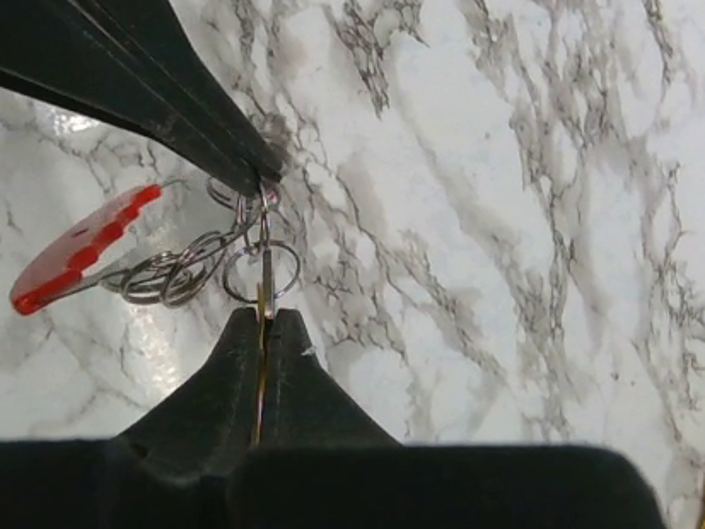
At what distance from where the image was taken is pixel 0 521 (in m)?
0.031

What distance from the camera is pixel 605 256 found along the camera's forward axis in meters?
0.505

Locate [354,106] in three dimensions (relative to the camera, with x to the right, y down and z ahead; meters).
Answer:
(0.001, -0.096, 0.404)

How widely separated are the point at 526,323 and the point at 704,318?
0.594ft

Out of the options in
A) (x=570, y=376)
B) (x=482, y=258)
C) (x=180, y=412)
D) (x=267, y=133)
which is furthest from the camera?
(x=570, y=376)

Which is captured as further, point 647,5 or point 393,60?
point 647,5

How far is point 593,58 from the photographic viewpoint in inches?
19.15

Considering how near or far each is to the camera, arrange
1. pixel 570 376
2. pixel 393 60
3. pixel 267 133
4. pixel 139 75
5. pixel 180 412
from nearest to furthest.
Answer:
pixel 180 412
pixel 139 75
pixel 267 133
pixel 393 60
pixel 570 376

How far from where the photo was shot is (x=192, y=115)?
13.4cm

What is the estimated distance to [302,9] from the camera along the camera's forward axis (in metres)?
0.383

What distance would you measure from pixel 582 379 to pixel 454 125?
0.212 meters

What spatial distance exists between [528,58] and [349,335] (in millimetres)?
225

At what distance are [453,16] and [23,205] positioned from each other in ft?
0.936

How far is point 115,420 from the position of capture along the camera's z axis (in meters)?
0.354

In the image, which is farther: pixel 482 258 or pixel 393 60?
pixel 482 258

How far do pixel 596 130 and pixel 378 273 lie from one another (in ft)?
0.667

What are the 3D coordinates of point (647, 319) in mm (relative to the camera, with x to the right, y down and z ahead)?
(224, 42, 530)

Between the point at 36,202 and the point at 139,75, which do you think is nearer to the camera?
the point at 139,75

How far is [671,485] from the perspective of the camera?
1.826 ft

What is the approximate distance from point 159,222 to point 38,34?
0.841 feet

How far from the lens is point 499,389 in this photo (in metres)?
0.471

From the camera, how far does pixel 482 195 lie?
451 mm

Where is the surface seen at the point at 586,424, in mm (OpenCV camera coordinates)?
(170, 116, 510)
